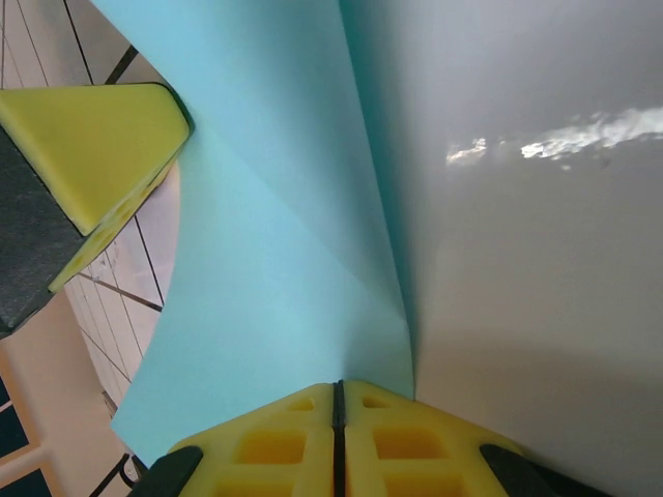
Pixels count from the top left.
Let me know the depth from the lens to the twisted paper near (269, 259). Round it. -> 10 cm
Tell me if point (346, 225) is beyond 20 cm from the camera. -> Nope
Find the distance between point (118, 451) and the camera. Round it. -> 69 cm
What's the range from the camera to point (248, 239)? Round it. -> 11 cm
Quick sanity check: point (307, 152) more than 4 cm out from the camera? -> Yep
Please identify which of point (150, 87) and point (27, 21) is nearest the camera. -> Point (150, 87)
